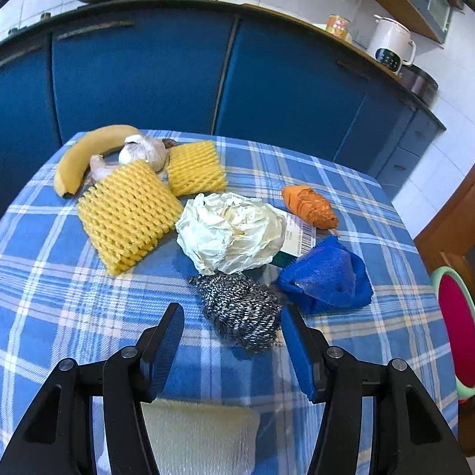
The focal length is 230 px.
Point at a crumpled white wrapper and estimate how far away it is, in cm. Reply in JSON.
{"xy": [231, 232], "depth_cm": 12.2}
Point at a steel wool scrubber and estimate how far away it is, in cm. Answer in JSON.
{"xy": [243, 311], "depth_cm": 12.2}
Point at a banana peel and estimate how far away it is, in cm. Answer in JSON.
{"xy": [90, 154], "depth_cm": 20.5}
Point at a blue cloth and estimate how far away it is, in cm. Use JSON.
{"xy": [327, 280], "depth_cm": 14.7}
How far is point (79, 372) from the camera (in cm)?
6.1
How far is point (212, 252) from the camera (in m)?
0.13
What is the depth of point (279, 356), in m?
0.14
